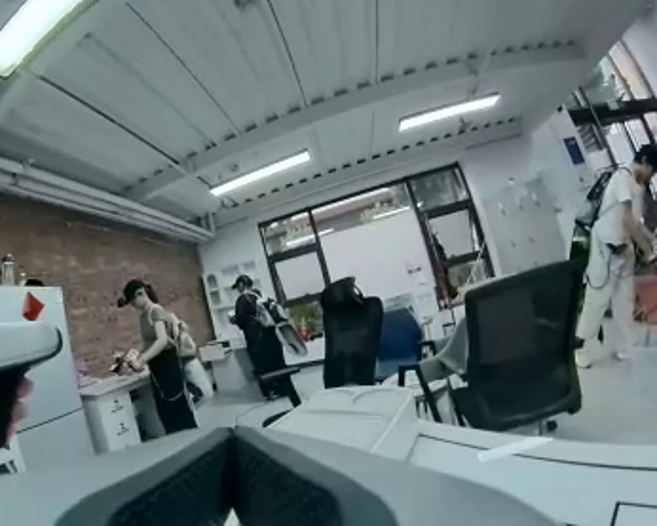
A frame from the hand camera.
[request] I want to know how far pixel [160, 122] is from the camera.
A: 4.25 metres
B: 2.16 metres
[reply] B
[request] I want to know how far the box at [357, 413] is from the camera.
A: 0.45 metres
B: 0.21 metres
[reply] A
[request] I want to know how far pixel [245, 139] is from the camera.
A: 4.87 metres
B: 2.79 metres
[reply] B
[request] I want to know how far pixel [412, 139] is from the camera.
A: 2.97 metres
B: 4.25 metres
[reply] B
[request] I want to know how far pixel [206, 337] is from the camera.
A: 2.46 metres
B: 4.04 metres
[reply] B
